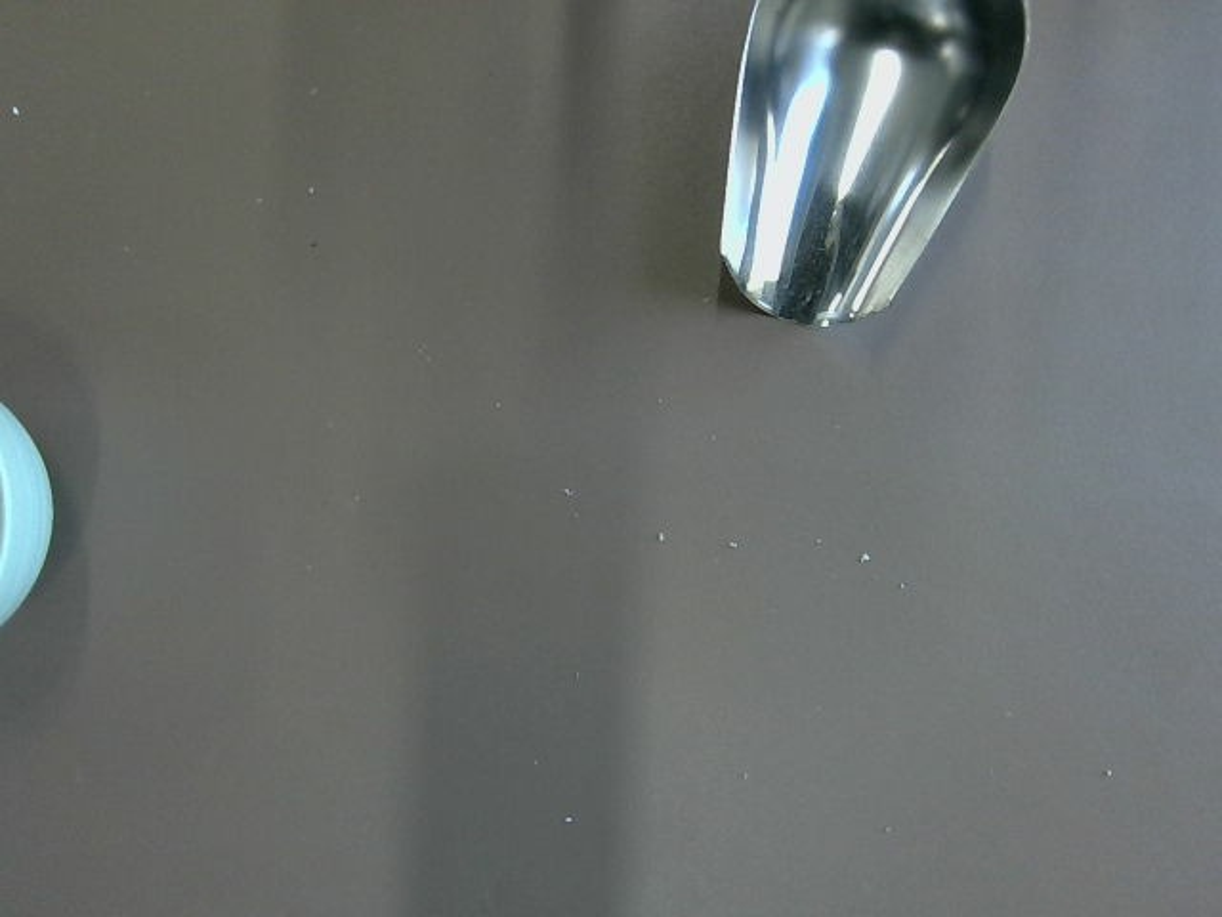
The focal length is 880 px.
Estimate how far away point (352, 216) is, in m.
0.37
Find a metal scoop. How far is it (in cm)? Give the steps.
Pixel: (869, 134)
Edges: (731, 139), (971, 169)
Size in the image = √((971 - 731)² + (169 - 139)²) = 242 px
True size ≈ 8.8 cm
Distance from the camera = focal length × true size / size in the image = 880 × 8.8 / 242 = 32.0 cm
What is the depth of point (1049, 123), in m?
0.34
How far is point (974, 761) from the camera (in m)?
0.34
